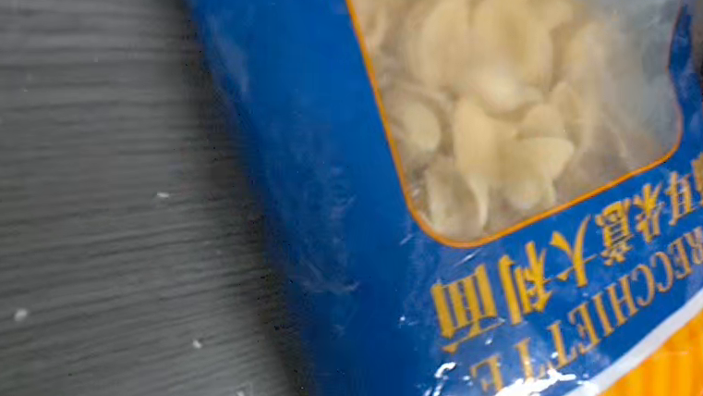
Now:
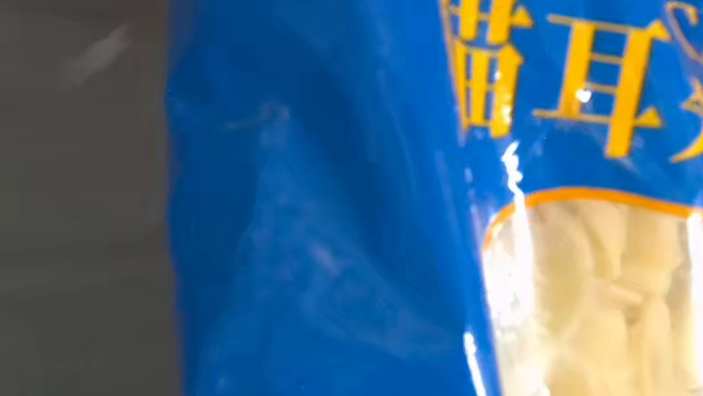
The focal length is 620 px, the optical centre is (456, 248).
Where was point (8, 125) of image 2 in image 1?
out of view
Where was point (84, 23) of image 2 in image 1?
out of view
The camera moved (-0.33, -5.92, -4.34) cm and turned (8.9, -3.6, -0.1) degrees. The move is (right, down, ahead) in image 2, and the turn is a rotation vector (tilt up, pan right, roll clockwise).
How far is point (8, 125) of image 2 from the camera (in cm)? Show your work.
In image 1: out of view, so can't triangulate
Depth ≈ 16.4 cm
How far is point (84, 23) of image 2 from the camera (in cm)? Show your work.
In image 1: out of view, so can't triangulate
Depth ≈ 18.1 cm
